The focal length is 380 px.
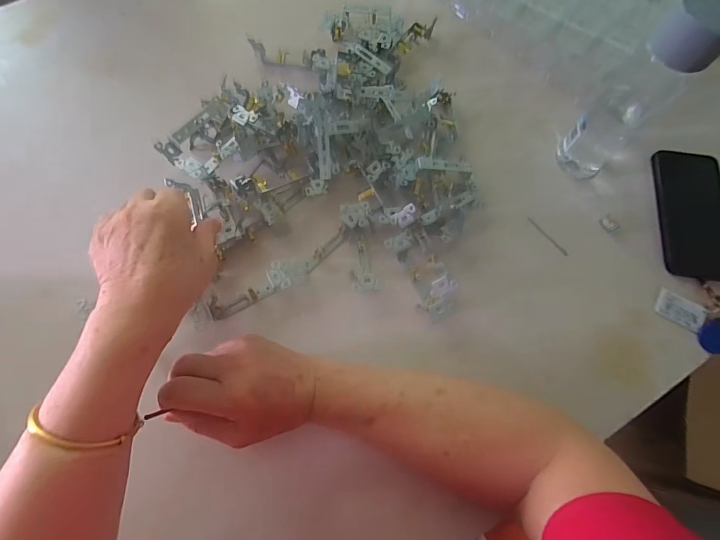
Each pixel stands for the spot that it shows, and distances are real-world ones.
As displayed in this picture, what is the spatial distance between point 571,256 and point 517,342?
126 mm

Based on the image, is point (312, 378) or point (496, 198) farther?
point (496, 198)

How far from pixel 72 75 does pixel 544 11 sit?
643 mm

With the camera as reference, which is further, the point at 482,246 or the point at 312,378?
the point at 482,246

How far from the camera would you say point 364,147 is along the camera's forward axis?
455 mm

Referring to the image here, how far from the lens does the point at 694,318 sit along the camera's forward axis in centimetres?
42.0

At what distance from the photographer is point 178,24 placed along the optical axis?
0.560 m

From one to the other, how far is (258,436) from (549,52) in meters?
0.577

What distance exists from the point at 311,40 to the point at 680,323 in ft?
1.921

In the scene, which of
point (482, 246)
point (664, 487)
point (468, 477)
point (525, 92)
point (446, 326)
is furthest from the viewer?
point (664, 487)

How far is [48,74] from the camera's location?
1.723ft

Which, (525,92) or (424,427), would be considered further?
(525,92)

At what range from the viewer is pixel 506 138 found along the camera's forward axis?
1.631ft

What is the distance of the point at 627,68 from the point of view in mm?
447

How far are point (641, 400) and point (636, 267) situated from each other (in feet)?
0.472

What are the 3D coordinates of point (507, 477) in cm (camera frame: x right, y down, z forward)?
(12.0, 16.9, 31.0)

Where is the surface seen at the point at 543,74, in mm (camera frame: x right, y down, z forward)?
(247, -263, 513)

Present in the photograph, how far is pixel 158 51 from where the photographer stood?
53.7cm

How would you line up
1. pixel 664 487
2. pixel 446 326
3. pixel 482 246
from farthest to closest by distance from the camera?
pixel 664 487
pixel 482 246
pixel 446 326

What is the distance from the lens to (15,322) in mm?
412

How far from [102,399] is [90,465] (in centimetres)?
4.8

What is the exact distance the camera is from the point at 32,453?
9.45 inches

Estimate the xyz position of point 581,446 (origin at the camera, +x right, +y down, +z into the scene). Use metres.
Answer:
(0.173, 0.138, 0.297)
